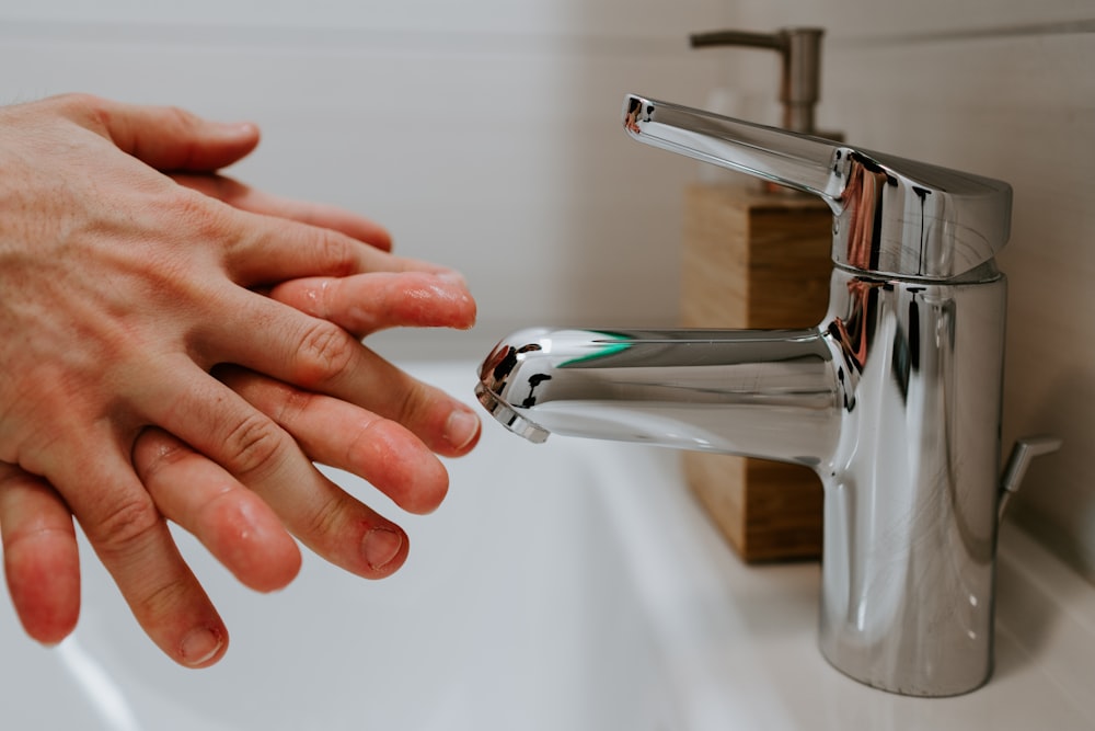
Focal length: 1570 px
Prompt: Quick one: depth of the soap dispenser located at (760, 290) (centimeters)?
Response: Its depth is about 49 centimeters.

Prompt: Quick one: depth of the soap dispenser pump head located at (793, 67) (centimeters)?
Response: Its depth is about 54 centimeters.

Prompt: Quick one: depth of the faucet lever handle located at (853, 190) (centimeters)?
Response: Its depth is about 40 centimeters.

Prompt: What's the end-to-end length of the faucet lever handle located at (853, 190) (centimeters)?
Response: I'd say 10 centimeters.

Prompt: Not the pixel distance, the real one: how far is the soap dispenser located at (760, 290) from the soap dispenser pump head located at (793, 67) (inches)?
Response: About 4 inches, straight-line.

